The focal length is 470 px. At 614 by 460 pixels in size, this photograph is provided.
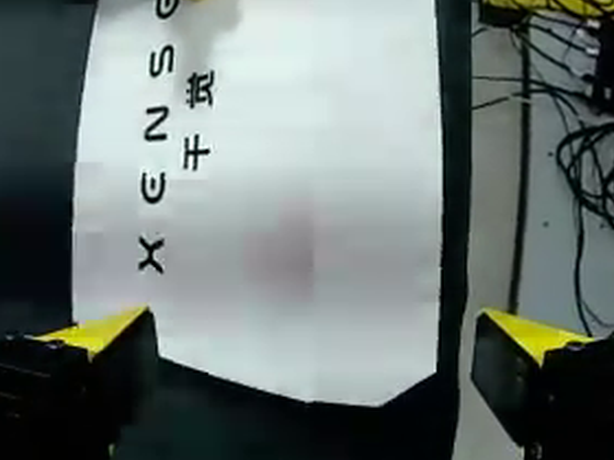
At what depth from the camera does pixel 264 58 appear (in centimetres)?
16.1

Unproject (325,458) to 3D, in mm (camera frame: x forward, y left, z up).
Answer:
(242, -10, -132)

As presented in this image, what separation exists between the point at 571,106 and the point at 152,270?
3.100ft

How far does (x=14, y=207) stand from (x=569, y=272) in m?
0.953

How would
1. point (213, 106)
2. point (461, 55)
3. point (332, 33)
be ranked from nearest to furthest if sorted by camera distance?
point (332, 33) < point (213, 106) < point (461, 55)

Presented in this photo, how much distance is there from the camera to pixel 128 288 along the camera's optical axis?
0.639ft

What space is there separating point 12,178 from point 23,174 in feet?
0.034

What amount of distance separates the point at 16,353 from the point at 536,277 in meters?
0.954

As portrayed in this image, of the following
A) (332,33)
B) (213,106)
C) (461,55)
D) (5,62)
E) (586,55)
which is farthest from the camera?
(586,55)

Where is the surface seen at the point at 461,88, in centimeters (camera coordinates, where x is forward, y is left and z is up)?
(23.1, -8.4, 7.4)

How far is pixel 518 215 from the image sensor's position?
928mm

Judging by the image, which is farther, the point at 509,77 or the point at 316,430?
the point at 509,77

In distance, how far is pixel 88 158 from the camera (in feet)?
0.678

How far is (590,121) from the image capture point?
0.834 meters

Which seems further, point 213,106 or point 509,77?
point 509,77

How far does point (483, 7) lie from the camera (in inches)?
36.17

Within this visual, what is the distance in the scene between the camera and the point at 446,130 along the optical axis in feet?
0.760

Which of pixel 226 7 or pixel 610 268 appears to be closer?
pixel 226 7

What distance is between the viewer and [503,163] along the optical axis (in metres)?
0.929

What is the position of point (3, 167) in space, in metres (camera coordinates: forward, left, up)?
(0.255, 0.199, 0.033)

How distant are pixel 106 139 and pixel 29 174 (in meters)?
0.096

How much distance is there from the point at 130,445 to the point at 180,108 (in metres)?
0.207

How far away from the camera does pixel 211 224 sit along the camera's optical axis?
17.3 centimetres
